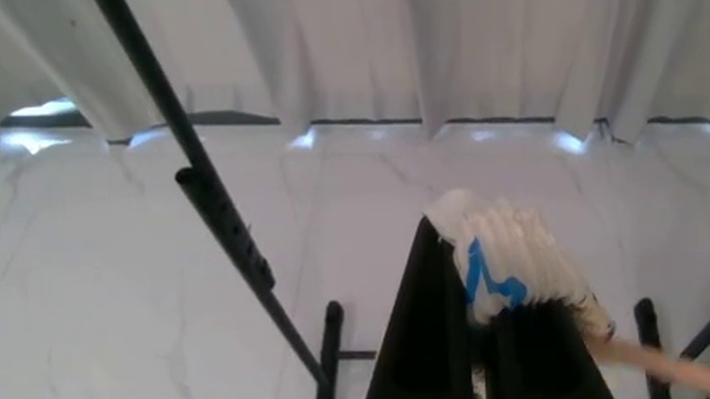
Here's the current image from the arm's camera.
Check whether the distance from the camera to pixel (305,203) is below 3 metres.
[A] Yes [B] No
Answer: [A] Yes
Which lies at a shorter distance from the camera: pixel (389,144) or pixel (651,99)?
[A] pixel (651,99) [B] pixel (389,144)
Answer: [A] pixel (651,99)
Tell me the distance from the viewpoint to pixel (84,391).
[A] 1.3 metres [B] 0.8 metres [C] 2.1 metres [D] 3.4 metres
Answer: [A] 1.3 metres
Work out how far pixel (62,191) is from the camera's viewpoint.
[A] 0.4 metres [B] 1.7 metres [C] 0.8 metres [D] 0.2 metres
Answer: [B] 1.7 metres
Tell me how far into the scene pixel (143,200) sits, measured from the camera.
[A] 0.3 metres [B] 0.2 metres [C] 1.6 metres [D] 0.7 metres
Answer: [C] 1.6 metres
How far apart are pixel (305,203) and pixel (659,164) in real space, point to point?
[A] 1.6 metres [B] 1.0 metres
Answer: [B] 1.0 metres
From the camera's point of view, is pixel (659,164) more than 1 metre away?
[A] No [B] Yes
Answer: [B] Yes
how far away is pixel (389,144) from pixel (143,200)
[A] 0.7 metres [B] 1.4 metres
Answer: [A] 0.7 metres
